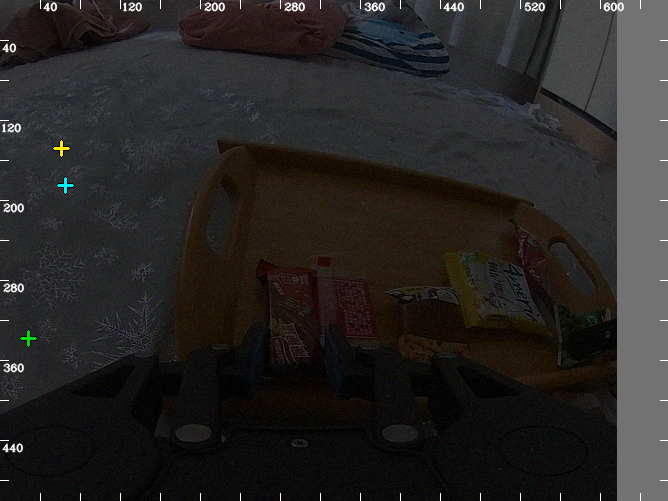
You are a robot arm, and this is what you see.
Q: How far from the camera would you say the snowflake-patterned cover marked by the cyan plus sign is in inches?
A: 9.8 inches.
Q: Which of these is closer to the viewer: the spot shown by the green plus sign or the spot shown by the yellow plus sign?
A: The spot shown by the green plus sign.
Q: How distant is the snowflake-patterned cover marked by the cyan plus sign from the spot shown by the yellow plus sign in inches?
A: 3.6 inches.
